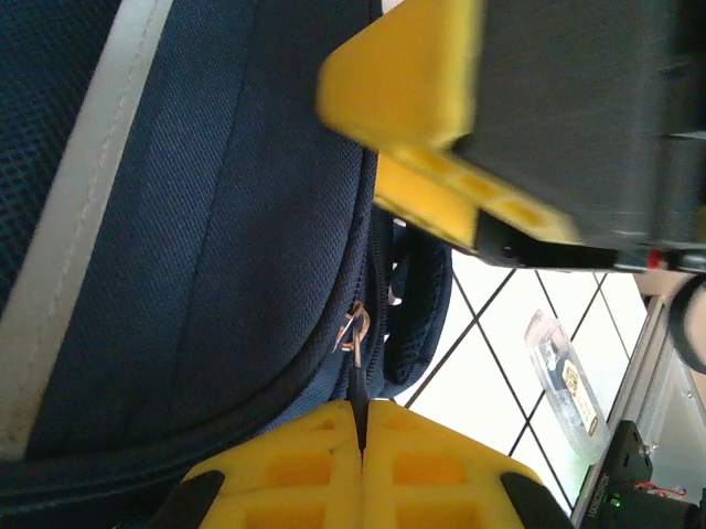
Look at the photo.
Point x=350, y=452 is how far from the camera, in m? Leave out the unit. 0.070
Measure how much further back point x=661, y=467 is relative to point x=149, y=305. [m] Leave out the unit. 0.406
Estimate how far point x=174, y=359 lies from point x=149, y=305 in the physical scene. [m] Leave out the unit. 0.013
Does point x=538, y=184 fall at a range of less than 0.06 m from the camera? no
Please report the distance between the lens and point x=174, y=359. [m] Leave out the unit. 0.098
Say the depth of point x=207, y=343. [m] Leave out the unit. 0.103
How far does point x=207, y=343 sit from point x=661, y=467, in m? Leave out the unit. 0.600
